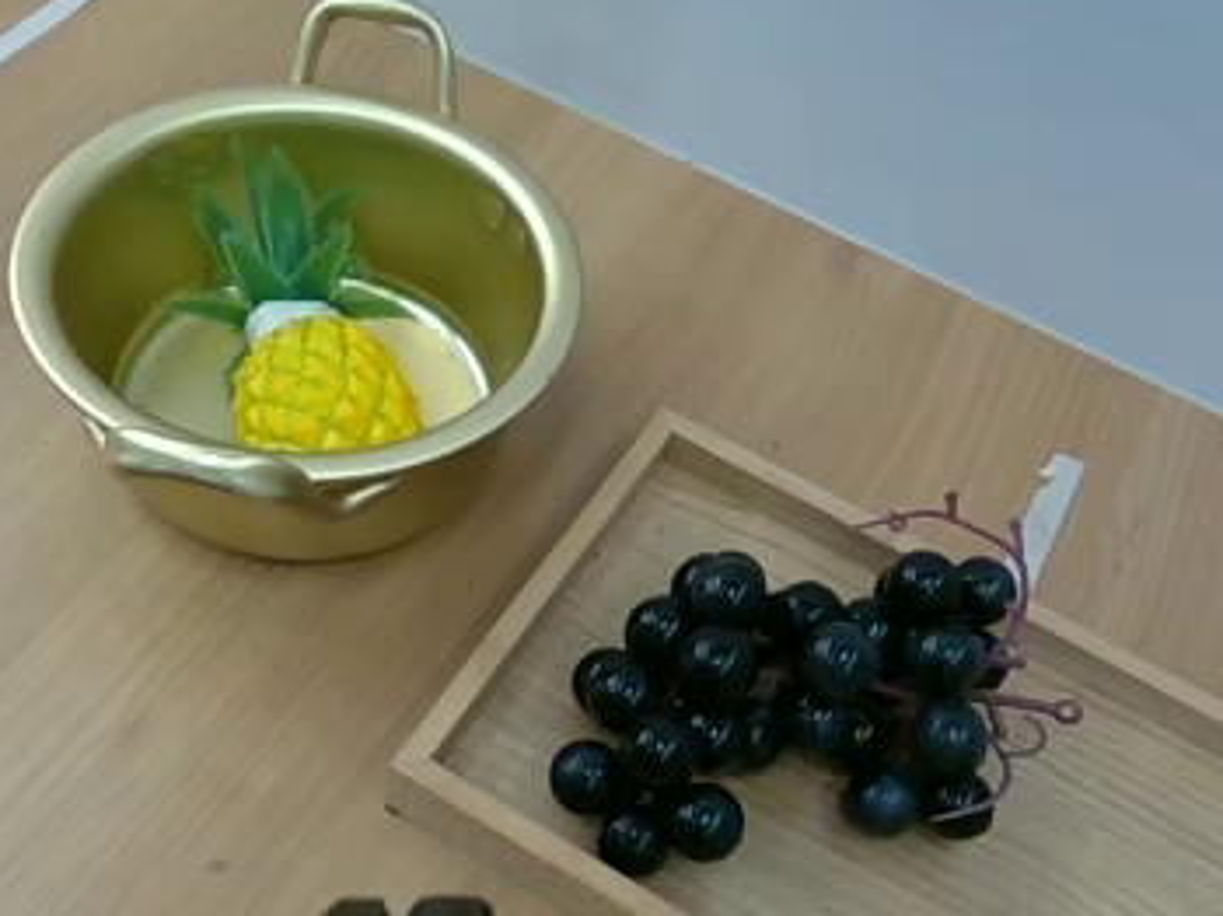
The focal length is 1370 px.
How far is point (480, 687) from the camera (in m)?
0.38
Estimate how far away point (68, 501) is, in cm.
42.6
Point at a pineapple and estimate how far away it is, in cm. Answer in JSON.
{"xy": [316, 379], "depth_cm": 39.2}
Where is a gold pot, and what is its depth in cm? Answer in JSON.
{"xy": [462, 232], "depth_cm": 45.8}
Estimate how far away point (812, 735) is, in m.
0.37
